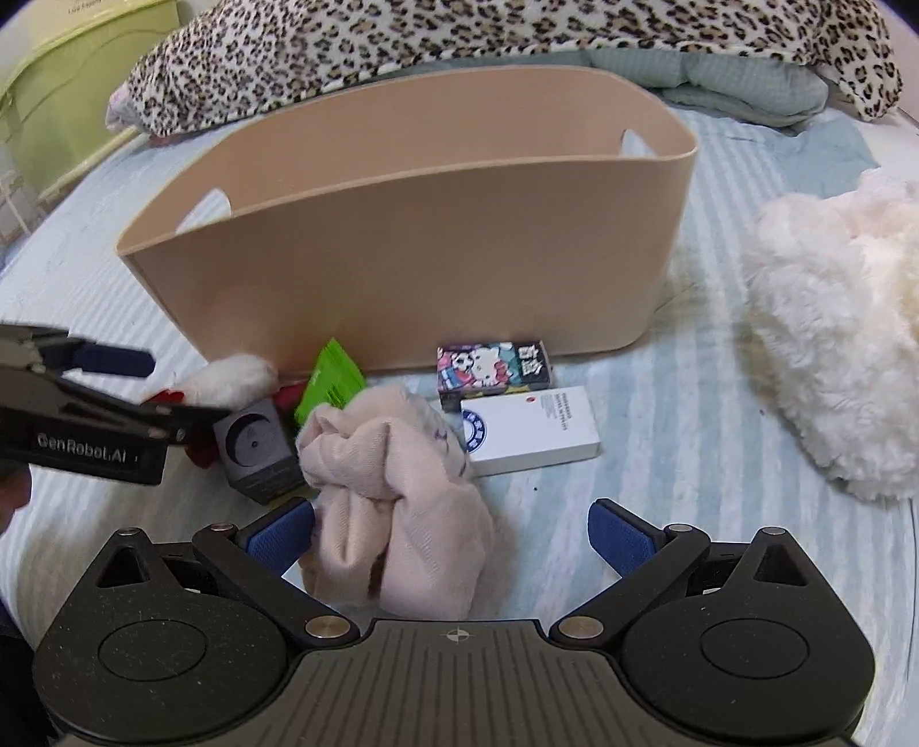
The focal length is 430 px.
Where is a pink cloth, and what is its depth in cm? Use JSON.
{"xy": [397, 506], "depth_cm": 11.7}
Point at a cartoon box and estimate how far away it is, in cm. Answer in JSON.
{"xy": [493, 368], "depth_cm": 19.0}
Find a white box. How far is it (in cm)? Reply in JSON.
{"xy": [533, 428], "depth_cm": 18.1}
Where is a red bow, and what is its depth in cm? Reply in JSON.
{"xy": [229, 377], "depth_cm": 18.3}
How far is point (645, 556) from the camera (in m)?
0.095
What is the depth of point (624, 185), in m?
0.129
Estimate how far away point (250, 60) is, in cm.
49.0
